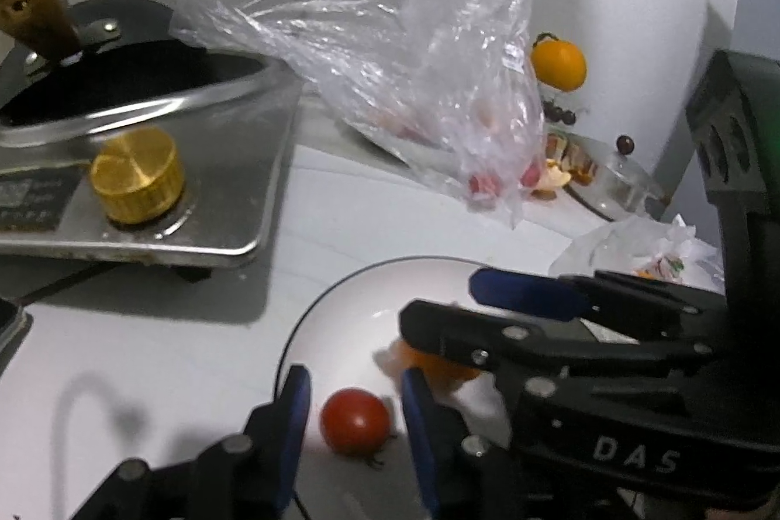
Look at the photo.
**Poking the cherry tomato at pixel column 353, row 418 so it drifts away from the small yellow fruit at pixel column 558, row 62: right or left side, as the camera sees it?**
right

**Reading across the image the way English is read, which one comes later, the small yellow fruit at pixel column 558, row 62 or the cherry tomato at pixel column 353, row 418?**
the small yellow fruit

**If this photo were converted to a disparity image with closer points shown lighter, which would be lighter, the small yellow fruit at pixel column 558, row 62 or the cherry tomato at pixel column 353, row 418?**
the cherry tomato

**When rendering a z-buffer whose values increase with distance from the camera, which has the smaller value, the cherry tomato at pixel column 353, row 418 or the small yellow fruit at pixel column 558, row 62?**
the cherry tomato

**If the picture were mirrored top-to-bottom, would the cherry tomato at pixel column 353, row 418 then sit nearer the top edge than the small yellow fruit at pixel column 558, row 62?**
yes

